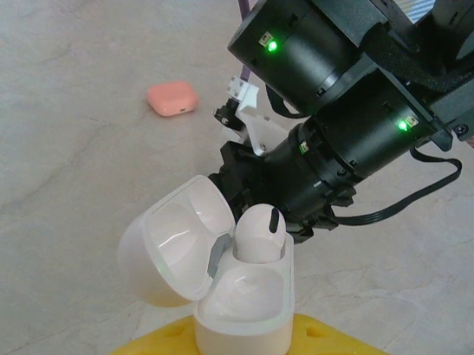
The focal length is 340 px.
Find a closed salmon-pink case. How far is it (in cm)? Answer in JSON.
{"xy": [173, 97], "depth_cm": 40.2}
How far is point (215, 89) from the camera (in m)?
0.469
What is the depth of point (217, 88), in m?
0.472
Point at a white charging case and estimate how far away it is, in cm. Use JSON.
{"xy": [246, 316], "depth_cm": 6.8}
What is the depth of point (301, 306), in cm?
31.8
